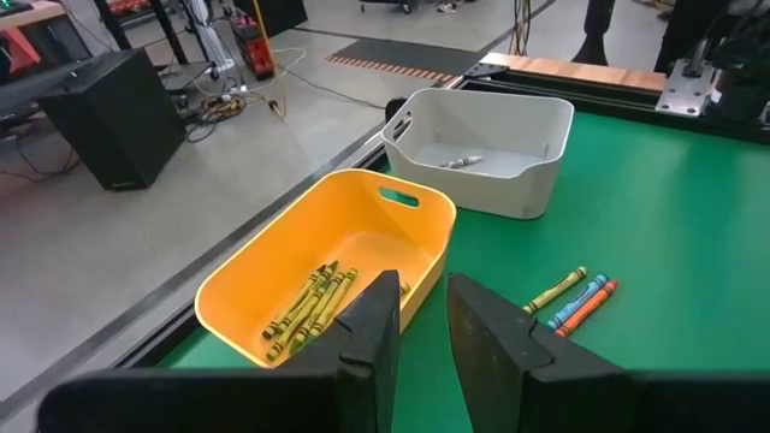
the orange tray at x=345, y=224 approach depth from the fingertips:
12 inches
the pale grey plastic bin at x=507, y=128 approach depth from the fingertips:
16 inches
lateral correction for the pale grey plastic bin:
right: 6 inches
